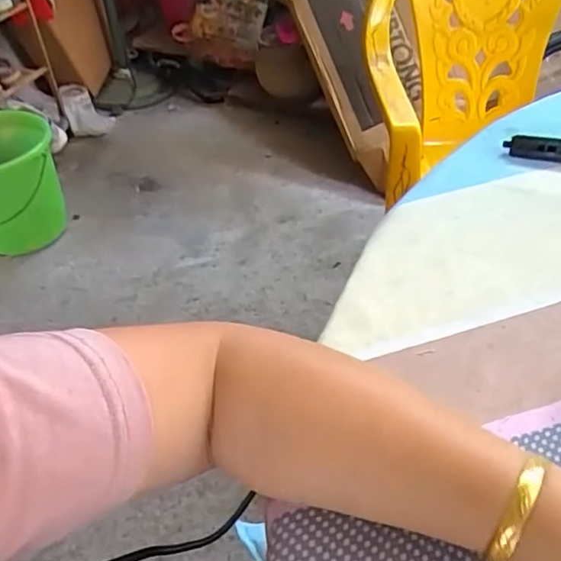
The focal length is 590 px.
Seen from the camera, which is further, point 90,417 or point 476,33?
point 476,33

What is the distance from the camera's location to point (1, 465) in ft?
0.73

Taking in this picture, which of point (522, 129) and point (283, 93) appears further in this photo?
point (283, 93)

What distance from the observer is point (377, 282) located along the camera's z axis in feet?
1.33

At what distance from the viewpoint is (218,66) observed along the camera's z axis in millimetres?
2696

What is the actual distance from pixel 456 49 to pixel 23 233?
1.27 metres

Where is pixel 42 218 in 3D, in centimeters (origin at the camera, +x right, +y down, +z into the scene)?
(-66.0, -16.8, 172.6)

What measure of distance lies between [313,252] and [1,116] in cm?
102.1

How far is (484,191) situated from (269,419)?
29.7 cm

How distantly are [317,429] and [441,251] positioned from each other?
0.675 feet

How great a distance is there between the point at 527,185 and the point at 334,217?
1460 millimetres

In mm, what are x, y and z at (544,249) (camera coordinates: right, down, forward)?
(190, -22, 415)

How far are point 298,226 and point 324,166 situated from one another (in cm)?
34.2

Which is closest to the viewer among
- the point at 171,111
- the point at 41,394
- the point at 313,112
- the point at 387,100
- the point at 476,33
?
the point at 41,394

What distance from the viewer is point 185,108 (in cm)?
262.3

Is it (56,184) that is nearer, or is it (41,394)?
(41,394)

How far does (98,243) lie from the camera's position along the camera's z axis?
2.01 metres

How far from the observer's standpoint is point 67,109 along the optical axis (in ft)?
8.35

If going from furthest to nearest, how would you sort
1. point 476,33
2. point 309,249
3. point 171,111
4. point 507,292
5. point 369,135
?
point 171,111 > point 369,135 > point 309,249 > point 476,33 > point 507,292

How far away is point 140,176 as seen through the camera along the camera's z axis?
2188mm

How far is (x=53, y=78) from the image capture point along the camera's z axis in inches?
97.76

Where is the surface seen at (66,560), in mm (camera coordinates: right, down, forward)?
(-389, 514, 1084)

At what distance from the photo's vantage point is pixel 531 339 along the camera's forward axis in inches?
13.87
